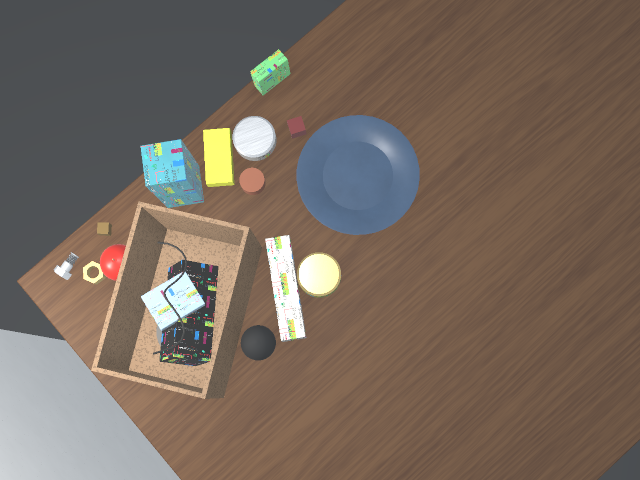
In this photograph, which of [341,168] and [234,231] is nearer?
[234,231]

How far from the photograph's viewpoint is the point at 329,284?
1696 mm

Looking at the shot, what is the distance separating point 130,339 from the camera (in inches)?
65.95

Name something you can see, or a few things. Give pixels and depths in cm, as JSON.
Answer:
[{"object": "nut", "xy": [89, 269], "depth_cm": 174.3}, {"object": "cube", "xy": [296, 127], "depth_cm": 175.5}]

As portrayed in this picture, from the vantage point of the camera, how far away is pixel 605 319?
5.579 feet

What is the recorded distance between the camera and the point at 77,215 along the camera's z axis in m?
2.747

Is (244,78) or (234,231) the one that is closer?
(234,231)

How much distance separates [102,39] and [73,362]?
1.111 m

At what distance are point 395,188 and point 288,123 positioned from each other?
0.812ft

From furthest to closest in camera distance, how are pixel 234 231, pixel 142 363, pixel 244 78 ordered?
pixel 244 78 > pixel 142 363 > pixel 234 231

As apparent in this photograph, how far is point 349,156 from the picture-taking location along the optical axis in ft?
5.801

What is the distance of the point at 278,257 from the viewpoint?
170.3cm

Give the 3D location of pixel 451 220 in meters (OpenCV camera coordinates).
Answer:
(0.258, -0.038, 1.743)

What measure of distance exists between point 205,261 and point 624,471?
1.508 m

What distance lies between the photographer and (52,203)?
2.756 m

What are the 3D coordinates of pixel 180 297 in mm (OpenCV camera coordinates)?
(-250, 103, 1589)

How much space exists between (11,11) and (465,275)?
1.896 meters

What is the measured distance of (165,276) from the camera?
1.742m
